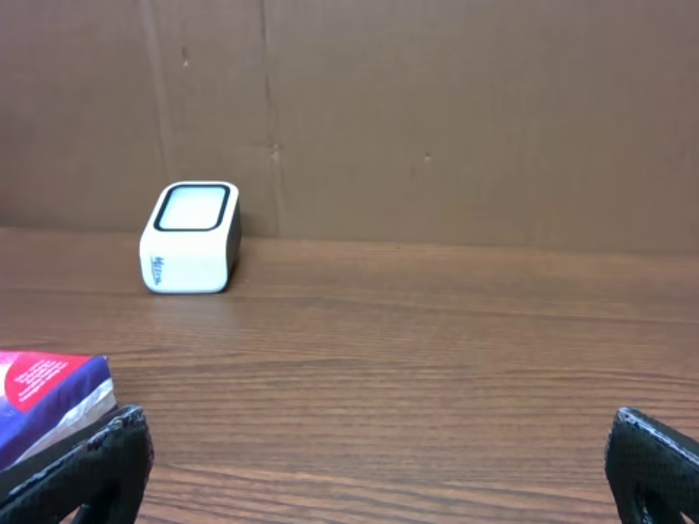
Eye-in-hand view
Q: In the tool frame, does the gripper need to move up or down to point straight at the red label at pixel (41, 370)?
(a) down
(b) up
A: a
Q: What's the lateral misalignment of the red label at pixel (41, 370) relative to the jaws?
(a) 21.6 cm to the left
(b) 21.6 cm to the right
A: a
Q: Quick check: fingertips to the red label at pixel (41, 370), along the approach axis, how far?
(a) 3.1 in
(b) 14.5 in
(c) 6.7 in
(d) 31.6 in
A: c
